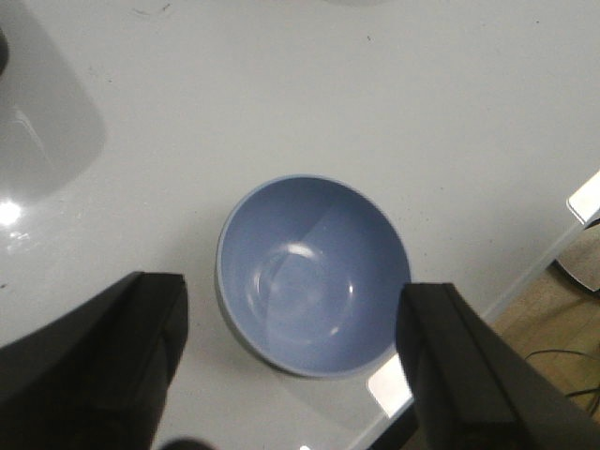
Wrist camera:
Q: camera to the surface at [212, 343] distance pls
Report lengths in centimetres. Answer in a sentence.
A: From where the picture was taken, the surface at [212, 343] is about 33.2 centimetres away.
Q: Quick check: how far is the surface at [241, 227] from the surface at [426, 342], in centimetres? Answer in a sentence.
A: Measured in 3D, the distance from the surface at [241, 227] to the surface at [426, 342] is 22.9 centimetres.
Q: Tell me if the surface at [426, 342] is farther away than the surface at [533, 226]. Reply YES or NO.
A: NO
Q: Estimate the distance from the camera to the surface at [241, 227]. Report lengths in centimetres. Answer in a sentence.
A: In this image, the depth of the surface at [241, 227] is roughly 30.9 centimetres.
